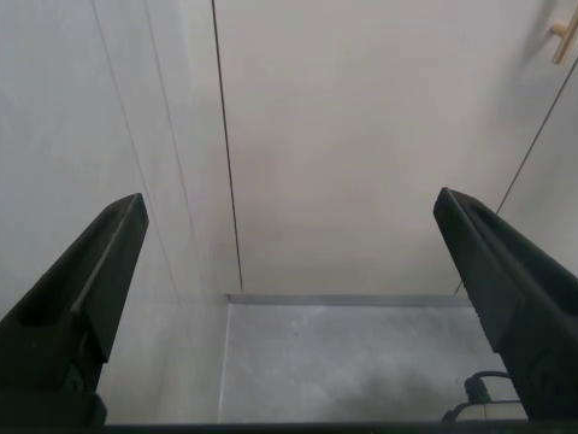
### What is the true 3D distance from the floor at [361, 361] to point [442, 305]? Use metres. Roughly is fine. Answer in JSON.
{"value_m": 0.22}

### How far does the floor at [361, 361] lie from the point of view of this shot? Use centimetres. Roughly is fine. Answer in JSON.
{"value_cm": 77}

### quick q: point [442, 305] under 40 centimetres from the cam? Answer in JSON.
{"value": false}

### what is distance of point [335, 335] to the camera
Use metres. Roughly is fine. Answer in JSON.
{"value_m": 0.80}

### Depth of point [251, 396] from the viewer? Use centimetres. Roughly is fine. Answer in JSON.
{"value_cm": 71}

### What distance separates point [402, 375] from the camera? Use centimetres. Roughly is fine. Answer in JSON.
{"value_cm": 76}

